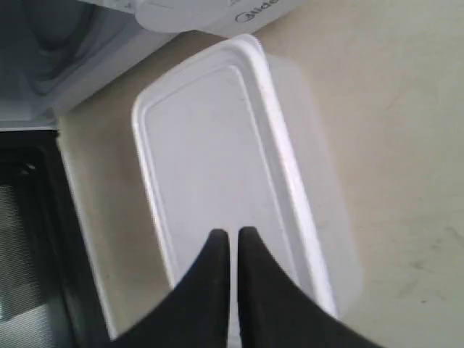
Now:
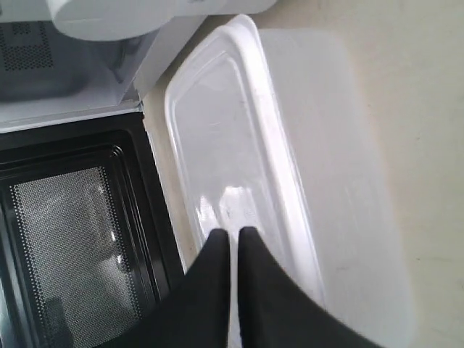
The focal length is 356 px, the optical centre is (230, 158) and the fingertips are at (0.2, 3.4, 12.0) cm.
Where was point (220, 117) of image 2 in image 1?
[211, 115]
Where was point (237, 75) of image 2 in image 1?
[239, 78]
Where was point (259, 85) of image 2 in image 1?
[265, 84]
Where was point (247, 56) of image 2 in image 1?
[254, 63]
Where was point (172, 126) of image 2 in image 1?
[140, 129]
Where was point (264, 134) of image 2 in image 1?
[271, 124]
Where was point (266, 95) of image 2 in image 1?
[270, 92]
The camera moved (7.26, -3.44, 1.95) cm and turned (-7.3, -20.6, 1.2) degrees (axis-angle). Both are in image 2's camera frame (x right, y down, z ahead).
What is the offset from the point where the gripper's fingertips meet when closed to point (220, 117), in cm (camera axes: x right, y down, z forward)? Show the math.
In image 1: (211, 115)
Lens distortion: small
Without the rotation = (211, 115) rotated by (7.3, 20.6, -1.2) degrees = (342, 63)
Shift in x = 342 - 220 = 122 px
Pixels from centre = 342 - 230 = 112 px
Depth = (focal length · move right - pixels from centre · move ahead) / shift = (356 · 7.26 - 112 · 1.95) / 122 = (2584.56 - 218.4) / 122 = 2366.16 / 122 = 19.4 cm
Right of the camera = (x - centre x) · depth / focal length = (220 - 230) · 19.4 / 356 = -0.5 cm
Down from the camera = (y - centre y) · depth / focal length = (117 - 158) · 19.4 / 356 = -2.2 cm
From the fingertips = (right, down, depth) - fingertips = (-0.5, -2.2, 19.4) - (0.2, 3.4, 12.0) = (-0.7, -5.6, 7.4) cm
Between the fingers? no
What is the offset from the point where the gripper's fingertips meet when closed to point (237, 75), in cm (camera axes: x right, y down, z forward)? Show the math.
In image 1: (239, 78)
Lens distortion: small
Without the rotation = (239, 78) rotated by (7.3, 20.6, -1.2) degrees = (375, 18)
Shift in x = 375 - 237 = 138 px
Pixels from centre = 375 - 230 = 145 px
Depth = (focal length · move right - pixels from centre · move ahead) / shift = (356 · 7.26 - 145 · 1.95) / 138 = (2584.56 - 282.75) / 138 = 2301.81 / 138 = 16.7 cm
Right of the camera = (x - centre x) · depth / focal length = (237 - 230) · 16.7 / 356 = 0.3 cm
Down from the camera = (y - centre y) · depth / focal length = (75 - 158) · 16.7 / 356 = -3.9 cm
From the fingertips = (right, down, depth) - fingertips = (0.3, -3.9, 16.7) - (0.2, 3.4, 12.0) = (0.1, -7.3, 4.7) cm
Between the fingers? no
